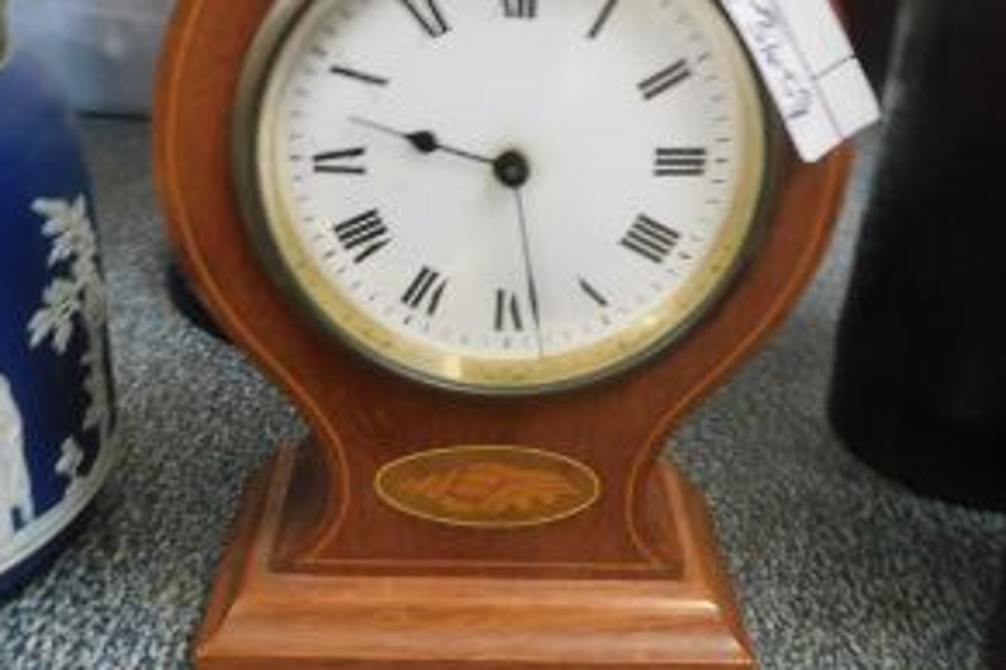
Q1. the depth at the mahogany clock case?
A1. 455 millimeters

Q2. The white clock dial at (509,150) and the white swing tag at (789,25): distance?
A2. 67 millimeters

Q3. The wooden plinth base at (471,623) is how far from the mahogany clock case at (371,419)?
A3. 56 millimeters

Q4. Give me the direct distance from point (527,312) to point (523,568).
A4. 70 millimeters

Q5. Say the depth of the white swing tag at (789,25).
A5. 414 millimeters

Q6. The wooden plinth base is how far from the camera?
A6. 464 millimeters

Q7. Now find how far point (893,312) is from point (392,419).
A7. 166 millimeters

Q8. Depth of the white clock dial from the viewer?
A8. 426 millimeters

